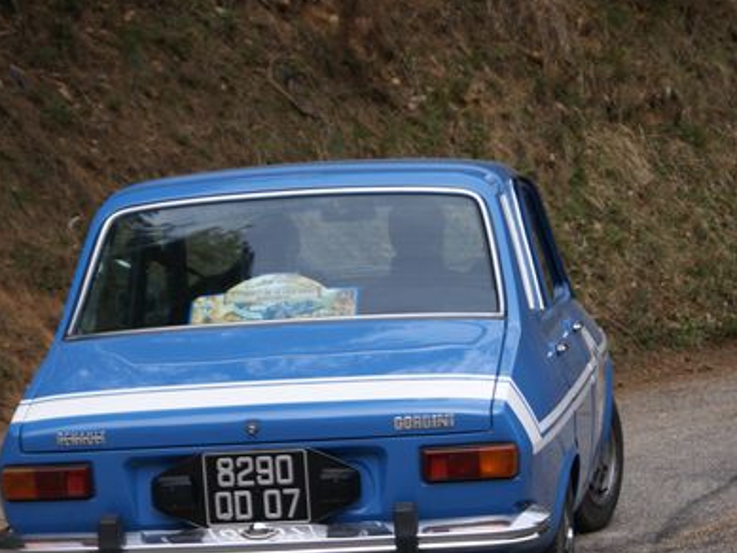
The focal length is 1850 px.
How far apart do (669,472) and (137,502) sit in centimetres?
508

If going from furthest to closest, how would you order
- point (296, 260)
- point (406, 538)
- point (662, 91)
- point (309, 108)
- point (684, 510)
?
point (662, 91)
point (309, 108)
point (684, 510)
point (296, 260)
point (406, 538)

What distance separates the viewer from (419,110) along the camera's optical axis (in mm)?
18729

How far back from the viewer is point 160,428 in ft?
20.5

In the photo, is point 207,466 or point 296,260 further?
point 296,260

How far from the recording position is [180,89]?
16774 mm

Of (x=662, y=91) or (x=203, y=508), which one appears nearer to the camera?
(x=203, y=508)

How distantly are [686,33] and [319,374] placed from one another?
16.7 meters

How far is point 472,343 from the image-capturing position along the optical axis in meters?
6.67

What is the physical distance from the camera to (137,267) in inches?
294

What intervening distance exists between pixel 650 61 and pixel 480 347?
50.2ft

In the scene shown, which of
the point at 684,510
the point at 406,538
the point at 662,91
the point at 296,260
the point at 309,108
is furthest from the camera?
the point at 662,91

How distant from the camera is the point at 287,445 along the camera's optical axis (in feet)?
20.3

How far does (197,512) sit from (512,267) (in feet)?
5.67

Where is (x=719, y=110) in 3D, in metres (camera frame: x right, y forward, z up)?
(4.09, 21.48, 1.94)

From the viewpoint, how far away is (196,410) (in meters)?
6.30

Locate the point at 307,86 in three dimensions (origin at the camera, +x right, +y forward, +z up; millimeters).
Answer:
(-587, 18005, 1849)

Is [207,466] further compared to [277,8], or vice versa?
[277,8]

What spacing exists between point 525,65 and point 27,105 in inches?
267

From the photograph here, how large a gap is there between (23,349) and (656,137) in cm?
951

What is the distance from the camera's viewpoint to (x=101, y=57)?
53.8 feet

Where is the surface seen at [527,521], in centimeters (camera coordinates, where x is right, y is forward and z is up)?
(54, 619, -83)

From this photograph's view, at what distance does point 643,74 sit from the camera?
69.1 feet
